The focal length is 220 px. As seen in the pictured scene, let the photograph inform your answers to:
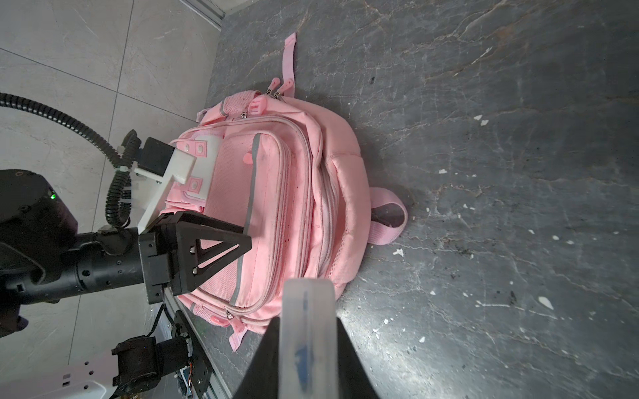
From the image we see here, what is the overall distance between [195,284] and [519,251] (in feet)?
0.972

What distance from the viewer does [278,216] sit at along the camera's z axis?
0.859 feet

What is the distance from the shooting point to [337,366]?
6.3 cm

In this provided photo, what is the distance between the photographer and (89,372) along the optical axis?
1.245ft

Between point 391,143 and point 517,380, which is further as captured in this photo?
point 391,143

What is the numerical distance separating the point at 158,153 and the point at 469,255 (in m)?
0.309

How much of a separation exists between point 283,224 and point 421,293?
0.162 metres

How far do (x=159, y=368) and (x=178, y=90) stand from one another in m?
0.647

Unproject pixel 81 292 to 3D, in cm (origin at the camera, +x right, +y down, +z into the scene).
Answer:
(-21.2, 8.2, 21.1)

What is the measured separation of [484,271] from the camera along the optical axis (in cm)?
19.7

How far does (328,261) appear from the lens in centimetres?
24.0

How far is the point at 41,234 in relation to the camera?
0.176 meters

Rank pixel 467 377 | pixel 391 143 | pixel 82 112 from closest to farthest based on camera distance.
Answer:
pixel 467 377 → pixel 391 143 → pixel 82 112

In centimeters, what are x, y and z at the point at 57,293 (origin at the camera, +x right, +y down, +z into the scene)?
(-22.7, 8.0, 20.3)

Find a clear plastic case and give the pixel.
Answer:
(308,297)

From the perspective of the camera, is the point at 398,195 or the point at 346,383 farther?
the point at 398,195

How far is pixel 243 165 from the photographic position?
1.033 feet

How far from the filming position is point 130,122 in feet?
1.938
